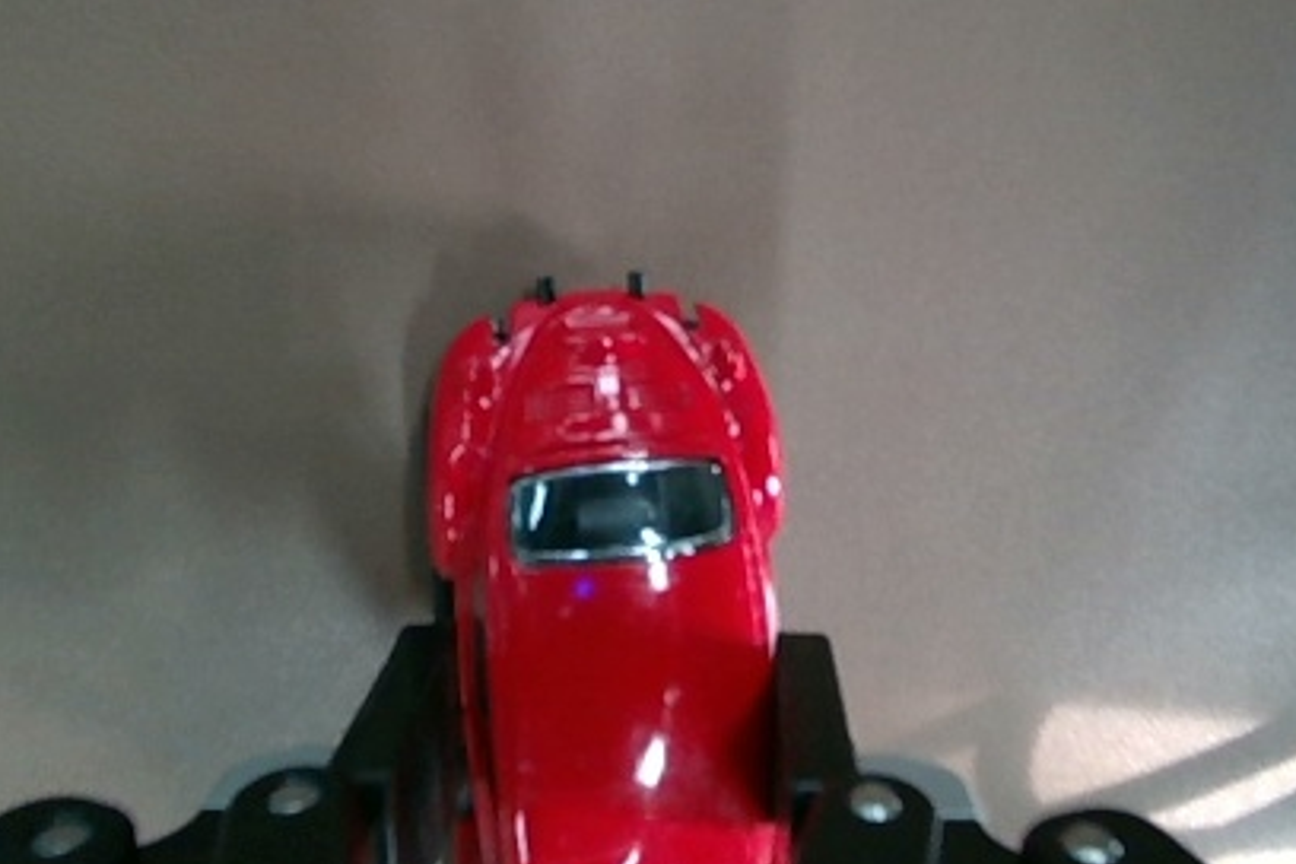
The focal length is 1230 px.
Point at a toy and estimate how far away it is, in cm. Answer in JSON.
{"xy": [601, 439], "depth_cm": 14.6}
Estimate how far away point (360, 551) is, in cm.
17.0
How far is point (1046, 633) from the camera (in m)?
0.203
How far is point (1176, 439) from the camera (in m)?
0.202
